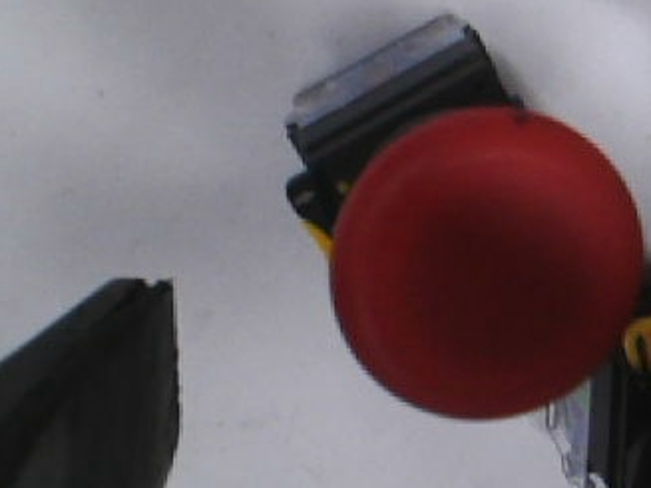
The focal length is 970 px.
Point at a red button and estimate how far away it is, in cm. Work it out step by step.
Position in the image: (488, 255)
Endpoints: (333, 262), (642, 262)
Size in pixels = 642 - 333 = 309 px
Actual size ≈ 3.8 cm
Depth = focal length × actual size / size in pixels = 970 × 3.8 / 309 = 11.9 cm
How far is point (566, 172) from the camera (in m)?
0.115
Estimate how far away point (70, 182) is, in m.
0.179
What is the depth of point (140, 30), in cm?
17.6
